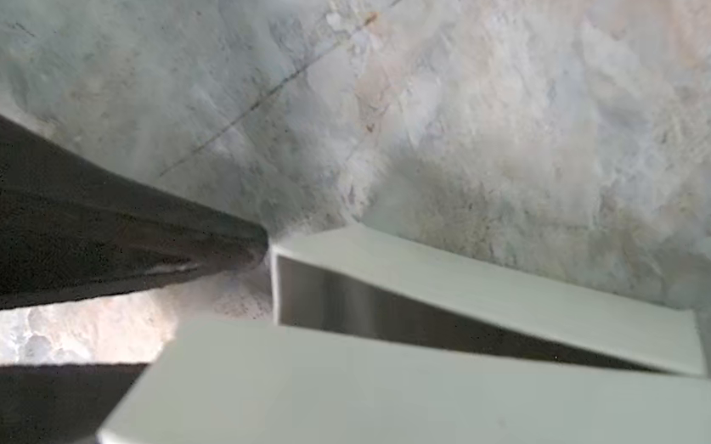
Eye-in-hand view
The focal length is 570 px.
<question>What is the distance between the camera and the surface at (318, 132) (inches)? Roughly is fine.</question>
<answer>The surface at (318, 132) has a depth from the camera of 5 in.</answer>
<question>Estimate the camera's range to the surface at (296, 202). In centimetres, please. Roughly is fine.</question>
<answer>Seen from the camera, the surface at (296, 202) lies at a depth of 14 cm.</answer>
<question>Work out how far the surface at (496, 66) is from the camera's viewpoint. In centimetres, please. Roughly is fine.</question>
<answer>In this image, the depth of the surface at (496, 66) is roughly 12 cm.</answer>
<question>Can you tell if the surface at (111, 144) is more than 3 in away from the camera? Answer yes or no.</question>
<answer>Yes.</answer>
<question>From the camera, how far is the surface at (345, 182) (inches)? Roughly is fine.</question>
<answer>In this image, the depth of the surface at (345, 182) is roughly 5 in.</answer>
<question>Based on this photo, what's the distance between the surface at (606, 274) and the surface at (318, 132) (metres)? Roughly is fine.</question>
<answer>In the real scene, the surface at (606, 274) and the surface at (318, 132) are separated by 0.07 m, point to point.</answer>
